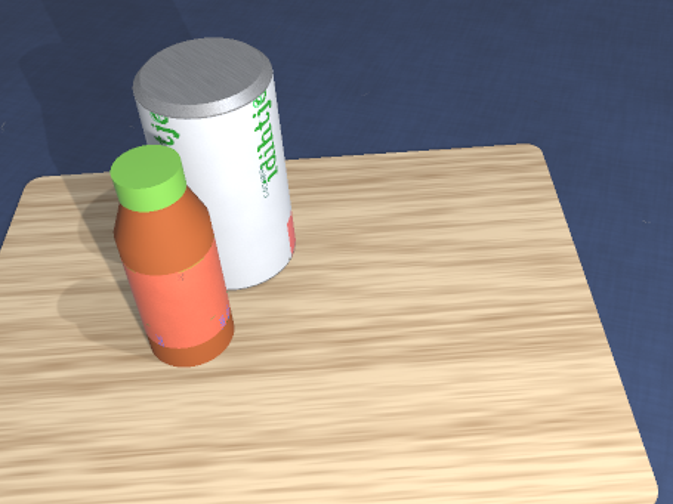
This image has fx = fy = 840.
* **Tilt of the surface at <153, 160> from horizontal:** 0 degrees
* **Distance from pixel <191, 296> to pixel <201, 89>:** 9.5 centimeters
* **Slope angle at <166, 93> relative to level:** 1 degree
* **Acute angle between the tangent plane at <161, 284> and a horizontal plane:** 90 degrees
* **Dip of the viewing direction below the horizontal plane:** 45 degrees
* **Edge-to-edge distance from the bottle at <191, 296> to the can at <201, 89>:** 0.6 centimeters
